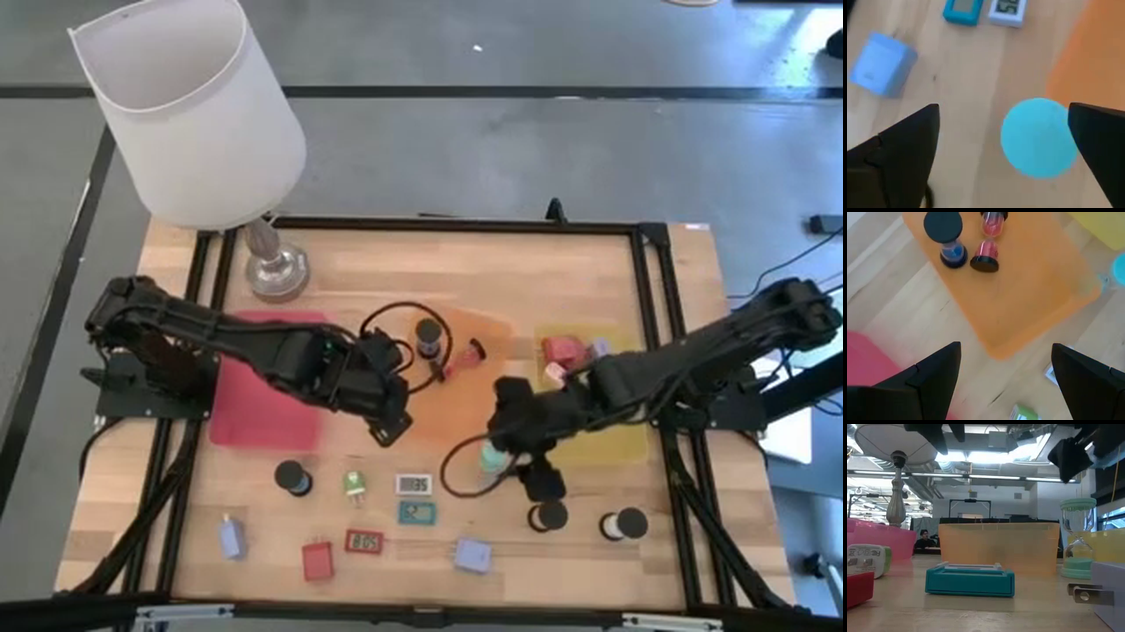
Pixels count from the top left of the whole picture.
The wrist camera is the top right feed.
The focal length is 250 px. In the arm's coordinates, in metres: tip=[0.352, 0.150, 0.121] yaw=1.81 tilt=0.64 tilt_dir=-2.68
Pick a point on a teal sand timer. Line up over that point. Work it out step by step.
Teal sand timer: pixel (1038, 136)
Where the gripper would land: (1011, 121)
Error right in the picture ~ 0.014 m
Error up in the picture ~ -0.009 m
Picture right, in the arm's axes = (cos(yaw), sin(yaw)) = (cos(1.81), sin(1.81)) = (-0.237, 0.972)
Picture up, in the arm's axes = (-sin(yaw), cos(yaw)) = (-0.972, -0.237)
Move = error right * picture right + error up * picture up = 0.014 * (-0.237, 0.972) + (-0.009) * (-0.972, -0.237) = (0.005, 0.016) m
Target = tip + move = (0.352, 0.150) + (0.005, 0.016) = (0.357, 0.166) m
Distance to move = sqrt(0.005**2 + 0.016**2) = 0.017 m
Lined up before the move (within 0.02 m)? 0.017 < 0.02, so yes
